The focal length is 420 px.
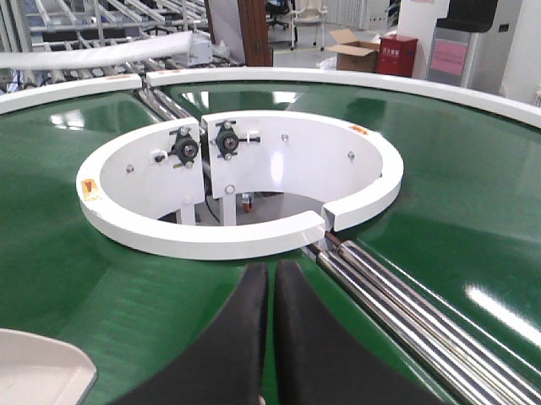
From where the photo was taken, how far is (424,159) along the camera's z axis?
0.94 metres

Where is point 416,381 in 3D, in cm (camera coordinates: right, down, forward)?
(15.0, 19.7, 43.5)

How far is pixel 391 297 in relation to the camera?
0.55m

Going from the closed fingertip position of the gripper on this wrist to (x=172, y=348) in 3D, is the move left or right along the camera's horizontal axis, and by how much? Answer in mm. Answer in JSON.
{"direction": "left", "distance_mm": 109}

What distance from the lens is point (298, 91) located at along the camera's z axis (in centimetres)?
145.3

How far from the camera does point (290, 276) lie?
4.19 inches

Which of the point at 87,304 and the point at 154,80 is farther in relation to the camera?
the point at 154,80

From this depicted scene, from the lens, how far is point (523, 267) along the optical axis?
60.7cm

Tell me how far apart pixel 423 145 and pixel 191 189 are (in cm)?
59.4

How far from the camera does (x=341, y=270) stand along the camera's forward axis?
60.2 centimetres

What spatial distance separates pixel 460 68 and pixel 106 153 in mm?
2896

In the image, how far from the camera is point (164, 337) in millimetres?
489

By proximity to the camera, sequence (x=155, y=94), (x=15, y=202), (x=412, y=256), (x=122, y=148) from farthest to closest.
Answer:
(x=155, y=94) > (x=122, y=148) > (x=15, y=202) > (x=412, y=256)

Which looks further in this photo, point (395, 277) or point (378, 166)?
point (378, 166)

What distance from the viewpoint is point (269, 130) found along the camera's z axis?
1106mm

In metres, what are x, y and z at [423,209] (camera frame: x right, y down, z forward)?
(0.274, 0.035, 0.750)

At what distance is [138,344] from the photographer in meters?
0.48

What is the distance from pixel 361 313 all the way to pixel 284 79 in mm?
1186

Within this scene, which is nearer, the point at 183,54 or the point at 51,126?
the point at 51,126

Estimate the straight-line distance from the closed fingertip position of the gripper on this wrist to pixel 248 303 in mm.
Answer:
28

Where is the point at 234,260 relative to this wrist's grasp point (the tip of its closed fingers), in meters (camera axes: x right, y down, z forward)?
(-0.052, 0.073, 0.491)

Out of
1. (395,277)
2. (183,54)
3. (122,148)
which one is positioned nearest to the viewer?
(395,277)

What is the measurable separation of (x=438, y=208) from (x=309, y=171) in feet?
1.34

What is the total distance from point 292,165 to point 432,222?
47.7cm

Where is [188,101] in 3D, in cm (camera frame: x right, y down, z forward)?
(-26.2, -28.4, 134.4)

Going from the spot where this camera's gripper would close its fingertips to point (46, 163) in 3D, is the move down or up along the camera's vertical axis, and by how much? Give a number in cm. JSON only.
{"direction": "up", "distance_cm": 8.9}

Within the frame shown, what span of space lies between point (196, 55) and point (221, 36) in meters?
0.33
